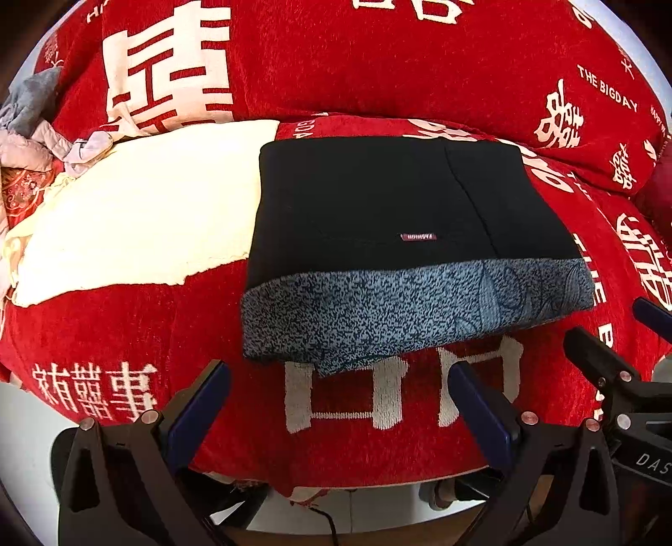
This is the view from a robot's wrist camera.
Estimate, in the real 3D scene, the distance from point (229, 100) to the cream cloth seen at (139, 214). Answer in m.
0.287 m
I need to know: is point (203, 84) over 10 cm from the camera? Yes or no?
yes
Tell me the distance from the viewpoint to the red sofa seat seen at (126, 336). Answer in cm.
17.7 cm
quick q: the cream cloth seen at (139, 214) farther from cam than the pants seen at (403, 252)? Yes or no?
yes
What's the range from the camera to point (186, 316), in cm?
19.2 cm
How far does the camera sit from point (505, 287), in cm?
13.2 cm
